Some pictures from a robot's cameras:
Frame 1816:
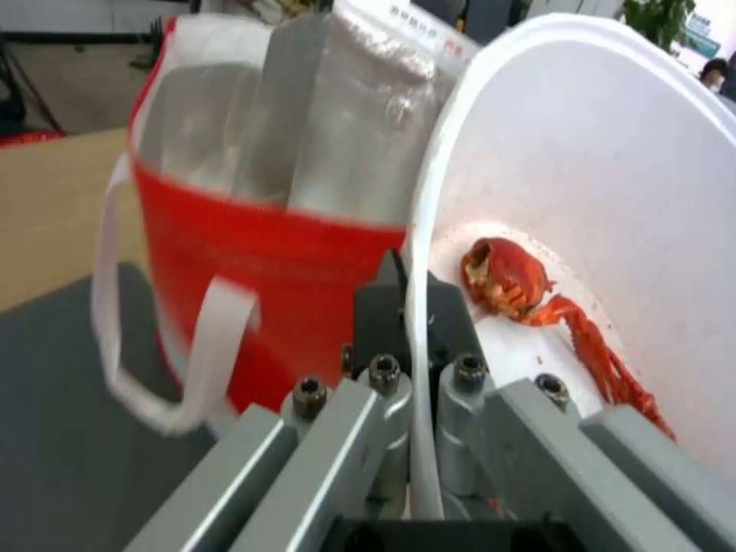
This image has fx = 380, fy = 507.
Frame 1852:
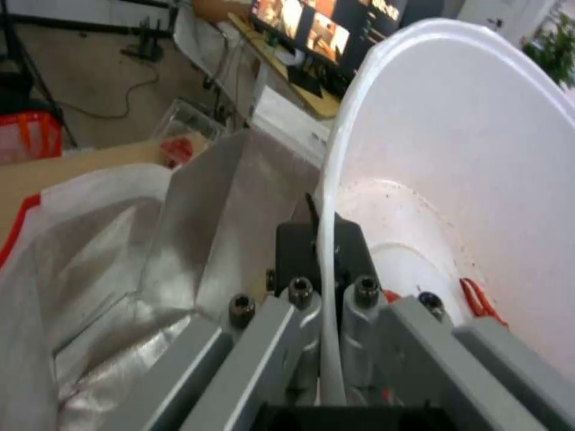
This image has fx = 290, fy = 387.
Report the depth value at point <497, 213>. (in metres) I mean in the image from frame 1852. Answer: approx. 0.225 meters
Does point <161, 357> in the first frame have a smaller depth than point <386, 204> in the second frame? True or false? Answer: false
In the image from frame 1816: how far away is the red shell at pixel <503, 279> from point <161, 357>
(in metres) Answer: approx. 0.392 meters
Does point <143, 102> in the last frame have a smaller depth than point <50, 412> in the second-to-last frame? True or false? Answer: false
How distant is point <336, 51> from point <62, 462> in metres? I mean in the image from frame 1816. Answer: approx. 0.416 meters
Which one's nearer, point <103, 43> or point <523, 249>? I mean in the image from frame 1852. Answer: point <523, 249>
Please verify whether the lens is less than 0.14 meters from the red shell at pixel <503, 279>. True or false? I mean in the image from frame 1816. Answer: false
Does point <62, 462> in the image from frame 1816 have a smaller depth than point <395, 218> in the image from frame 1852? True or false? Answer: false
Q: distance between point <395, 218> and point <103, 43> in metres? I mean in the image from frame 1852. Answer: approx. 2.566 meters
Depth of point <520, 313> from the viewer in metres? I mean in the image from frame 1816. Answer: approx. 0.209 meters
